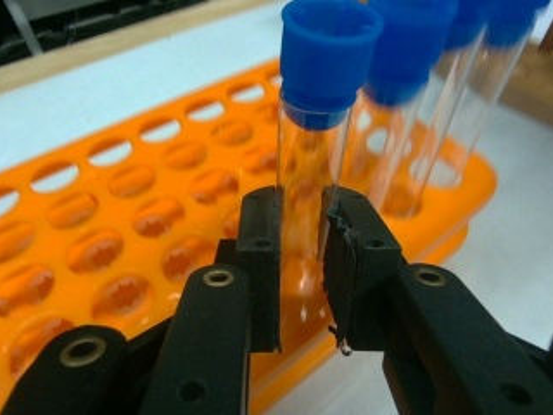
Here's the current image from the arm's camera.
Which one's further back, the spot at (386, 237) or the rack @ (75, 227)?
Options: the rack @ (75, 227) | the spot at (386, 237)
the rack @ (75, 227)

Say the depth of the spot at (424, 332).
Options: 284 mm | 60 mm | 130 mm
60 mm

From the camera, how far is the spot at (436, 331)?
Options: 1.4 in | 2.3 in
2.3 in

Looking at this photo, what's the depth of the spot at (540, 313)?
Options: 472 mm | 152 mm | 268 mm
152 mm

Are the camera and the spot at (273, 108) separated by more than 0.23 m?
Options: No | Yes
No

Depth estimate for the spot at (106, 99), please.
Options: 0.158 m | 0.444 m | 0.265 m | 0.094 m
0.265 m

